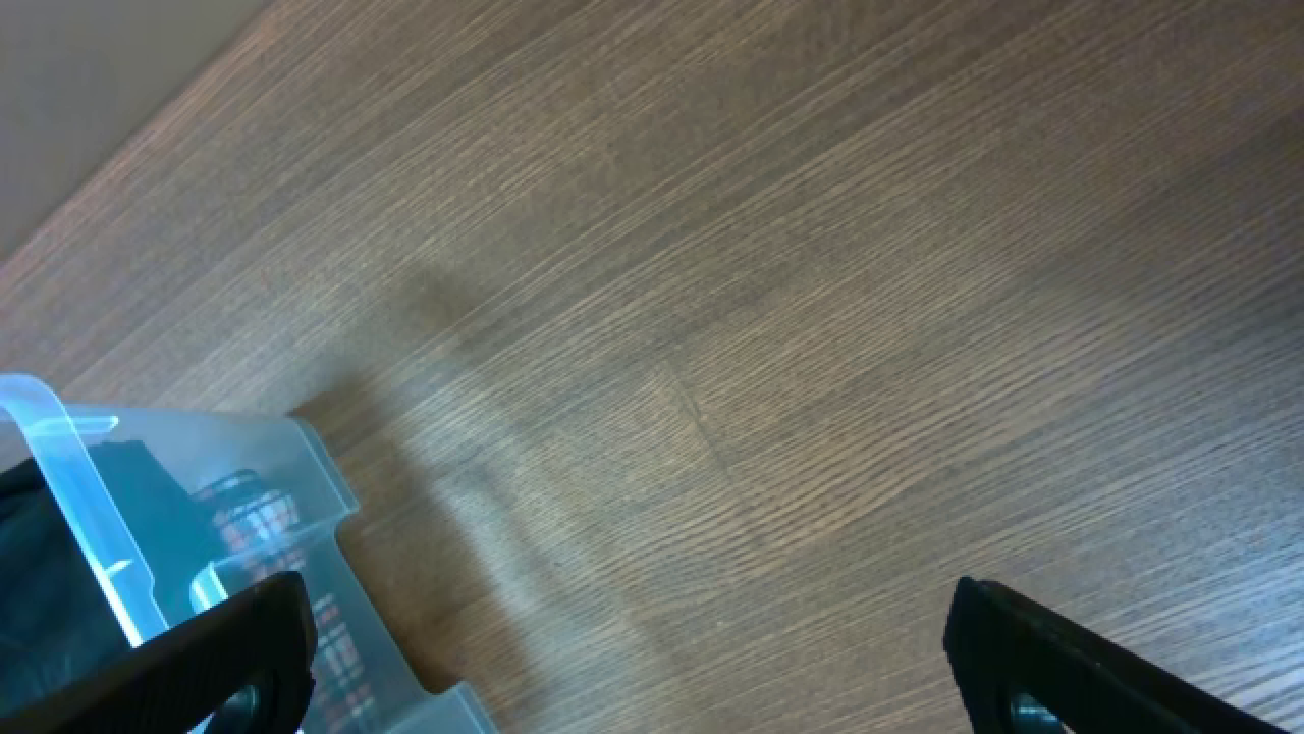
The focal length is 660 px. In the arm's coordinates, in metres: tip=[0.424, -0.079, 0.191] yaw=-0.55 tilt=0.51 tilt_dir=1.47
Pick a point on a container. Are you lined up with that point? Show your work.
Container: at (206, 500)
Going straight down, the gripper lands at: (755, 455)
Error right in the picture ≈ -0.235 m
Error up in the picture ≈ -0.024 m
Picture right, in the arm's axes = (cos(yaw), sin(yaw)) = (cos(-0.55), sin(-0.55)) = (0.853, -0.523)
Picture up, in the arm's axes = (-sin(yaw), cos(yaw)) = (0.523, 0.853)
Move = error right * picture right + error up * picture up = -0.235 * (0.853, -0.523) + (-0.024) * (0.523, 0.853) = (-0.213, 0.102) m
Target = tip + move = (0.424, -0.079) + (-0.213, 0.102) = (0.211, 0.023) m
Distance to move = sqrt((-0.213)^2 + 0.102^2) = 0.236 m
Lined up (within 0.02 m)? 0.236 >= 0.02, so no
